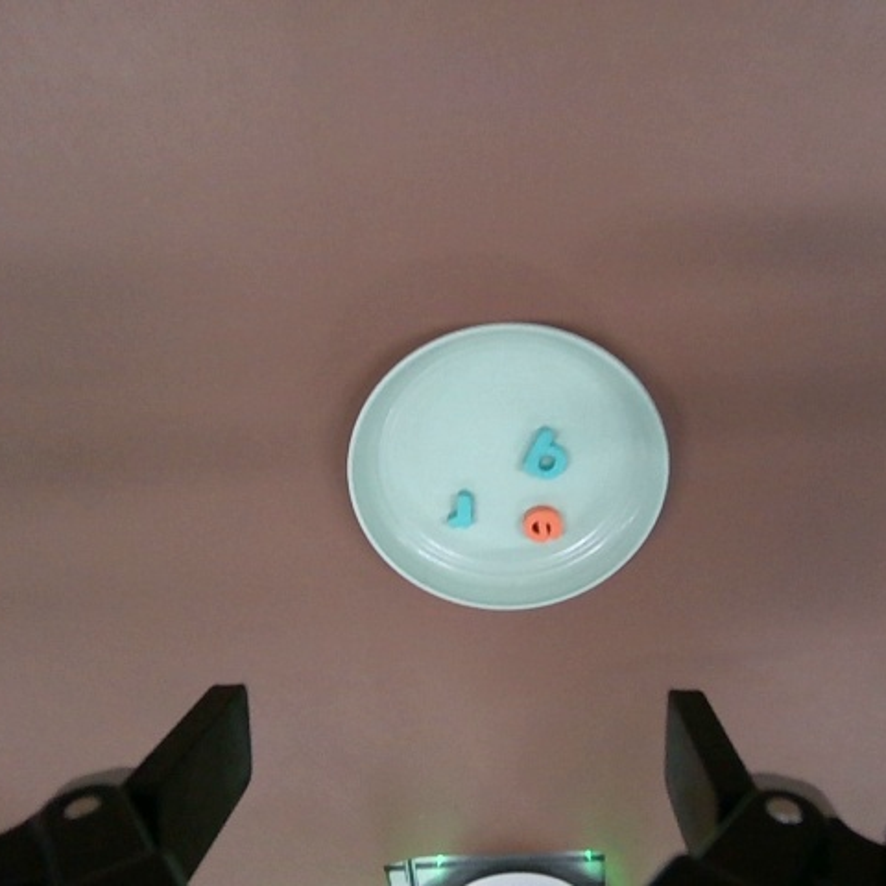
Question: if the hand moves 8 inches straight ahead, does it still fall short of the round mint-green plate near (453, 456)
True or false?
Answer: True.

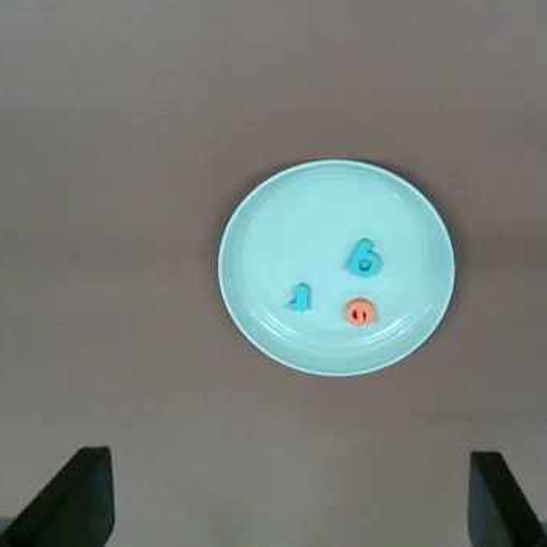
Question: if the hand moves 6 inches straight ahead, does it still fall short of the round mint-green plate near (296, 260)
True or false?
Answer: True.

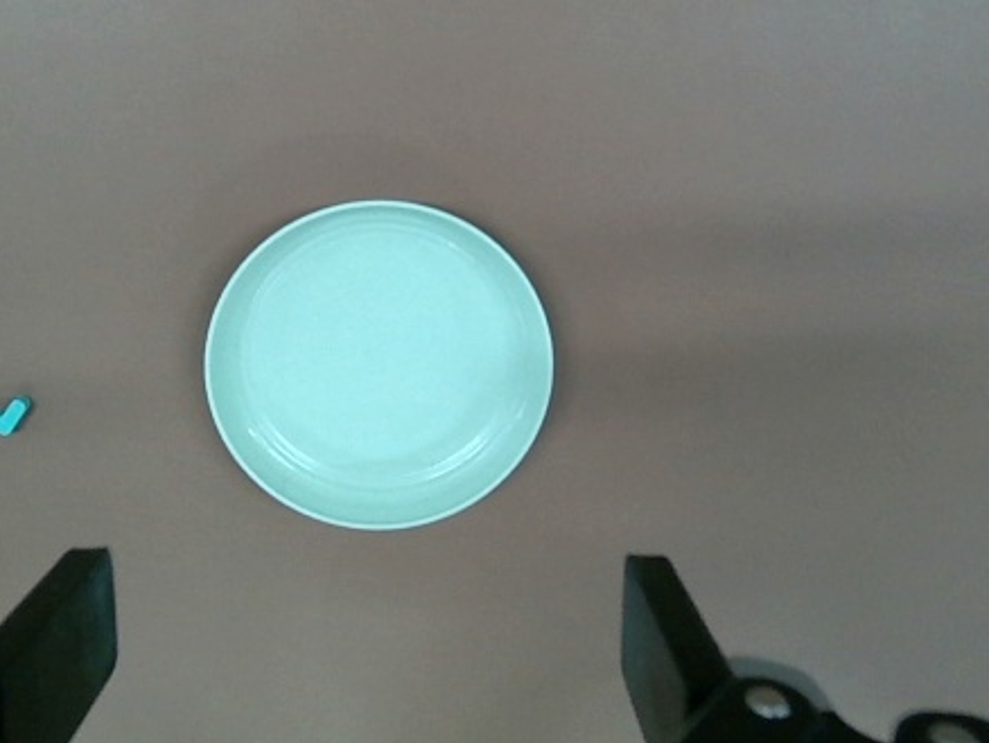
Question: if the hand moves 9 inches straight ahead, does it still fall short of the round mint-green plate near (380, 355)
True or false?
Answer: True.

